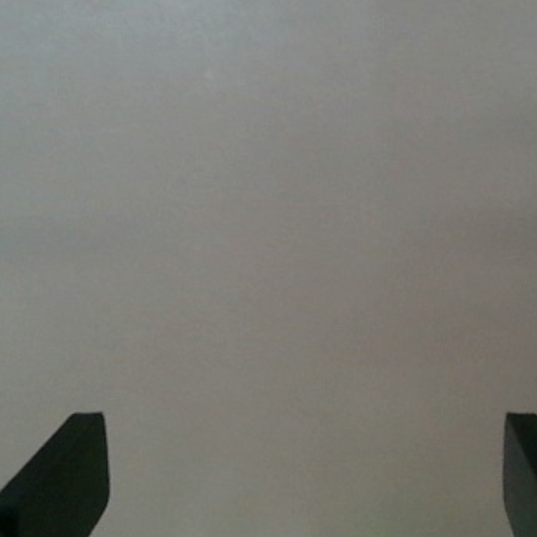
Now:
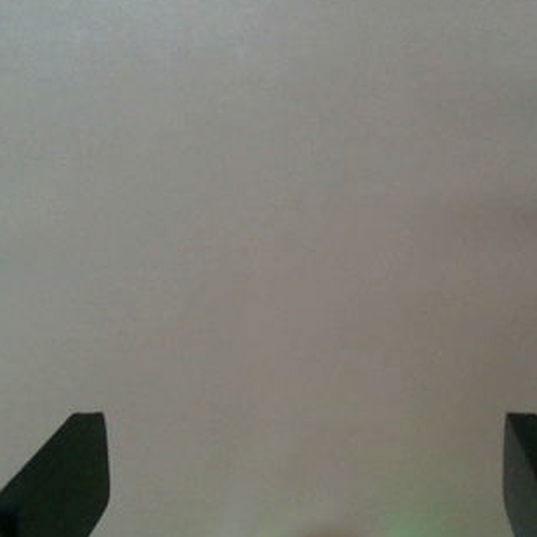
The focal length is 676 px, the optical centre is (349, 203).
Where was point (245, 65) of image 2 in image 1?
[213, 90]
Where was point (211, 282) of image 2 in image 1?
[171, 308]
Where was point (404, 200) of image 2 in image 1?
[370, 237]
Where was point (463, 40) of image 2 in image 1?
[437, 76]
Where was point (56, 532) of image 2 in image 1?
on the gripper
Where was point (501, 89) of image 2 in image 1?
[475, 128]
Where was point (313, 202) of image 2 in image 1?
[278, 233]
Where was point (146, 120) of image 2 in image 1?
[112, 141]
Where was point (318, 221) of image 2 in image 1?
[282, 253]
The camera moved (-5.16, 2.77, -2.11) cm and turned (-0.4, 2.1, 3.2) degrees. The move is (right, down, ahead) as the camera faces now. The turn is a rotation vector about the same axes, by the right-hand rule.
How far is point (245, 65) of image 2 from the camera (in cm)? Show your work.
Match in image 1: (213, 90)
Lens distortion: small
Without the rotation = (213, 90) rotated by (0.4, -2.1, -3.2) degrees = (181, 93)
Disparity in x = 181 - 245 = -64 px
Pixels from centre = 181 - 349 = -168 px
Depth = (focal length * move right - pixels from centre * move ahead) / disparity = (676 * (-5.16) - (-168) * (-2.11)) / (-64) = (-3488.16 - 354.48) / (-64) = -3842.64 / (-64) = 60.0 cm
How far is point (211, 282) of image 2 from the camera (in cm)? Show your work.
Match in image 1: (171, 308)
Lens distortion: small
Without the rotation = (171, 308) rotated by (0.4, -2.1, -3.2) degrees = (151, 315)
Disparity in x = 151 - 211 = -60 px
Pixels from centre = 151 - 349 = -198 px
Depth = (focal length * move right - pixels from centre * move ahead) / disparity = (676 * (-5.16) - (-198) * (-2.11)) / (-60) = (-3488.16 - 417.78) / (-60) = -3905.94 / (-60) = 65.1 cm
